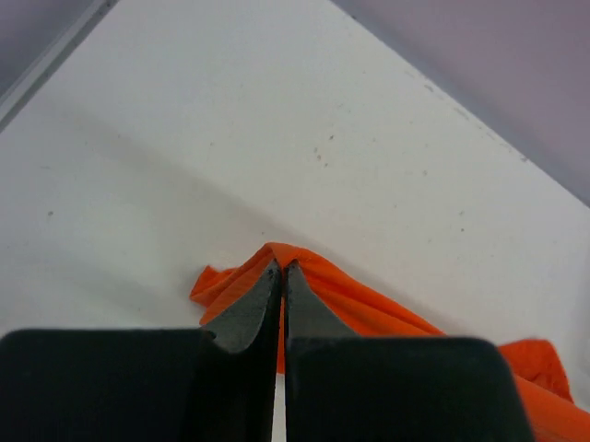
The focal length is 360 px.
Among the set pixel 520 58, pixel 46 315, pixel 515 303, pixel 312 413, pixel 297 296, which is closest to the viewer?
pixel 312 413

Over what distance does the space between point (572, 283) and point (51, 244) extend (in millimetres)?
797

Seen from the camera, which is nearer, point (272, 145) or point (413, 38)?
point (272, 145)

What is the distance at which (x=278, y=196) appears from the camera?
45.5 cm

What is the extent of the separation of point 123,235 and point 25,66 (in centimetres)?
20.6

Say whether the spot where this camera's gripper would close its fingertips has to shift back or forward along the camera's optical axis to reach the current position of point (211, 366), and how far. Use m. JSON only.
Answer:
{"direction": "back", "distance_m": 0.107}

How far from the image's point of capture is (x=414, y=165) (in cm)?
54.9

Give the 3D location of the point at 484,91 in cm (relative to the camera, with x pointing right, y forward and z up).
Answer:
(30.9, 59.9, 22.3)

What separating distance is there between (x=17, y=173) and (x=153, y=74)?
181mm

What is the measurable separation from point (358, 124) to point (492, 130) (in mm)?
282

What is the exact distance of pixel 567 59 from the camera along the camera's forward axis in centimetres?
50.0

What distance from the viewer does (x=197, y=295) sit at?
390 mm

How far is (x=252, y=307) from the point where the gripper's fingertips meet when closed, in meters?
0.052

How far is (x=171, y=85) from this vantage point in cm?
42.9

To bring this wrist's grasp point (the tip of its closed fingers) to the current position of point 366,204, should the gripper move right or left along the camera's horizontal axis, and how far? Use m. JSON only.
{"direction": "right", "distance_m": 0.099}

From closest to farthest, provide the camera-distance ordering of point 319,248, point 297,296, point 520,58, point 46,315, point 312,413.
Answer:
1. point 312,413
2. point 297,296
3. point 46,315
4. point 319,248
5. point 520,58

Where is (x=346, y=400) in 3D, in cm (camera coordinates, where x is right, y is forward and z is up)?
(0.4, 3.0, -1.5)

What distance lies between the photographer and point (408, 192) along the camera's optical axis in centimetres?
53.5

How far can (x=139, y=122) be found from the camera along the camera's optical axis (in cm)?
40.7

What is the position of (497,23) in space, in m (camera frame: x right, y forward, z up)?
(0.274, 0.496, 0.280)

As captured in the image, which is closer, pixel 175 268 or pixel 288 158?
pixel 175 268

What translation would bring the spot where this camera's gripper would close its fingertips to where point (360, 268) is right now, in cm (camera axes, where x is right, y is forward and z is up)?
(8.8, 33.3, -3.5)

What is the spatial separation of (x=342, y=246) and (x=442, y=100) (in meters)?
0.323

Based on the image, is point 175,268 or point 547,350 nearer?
point 175,268

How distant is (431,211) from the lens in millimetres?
545

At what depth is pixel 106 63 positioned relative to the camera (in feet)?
1.329

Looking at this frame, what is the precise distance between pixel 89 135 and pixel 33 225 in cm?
10.8
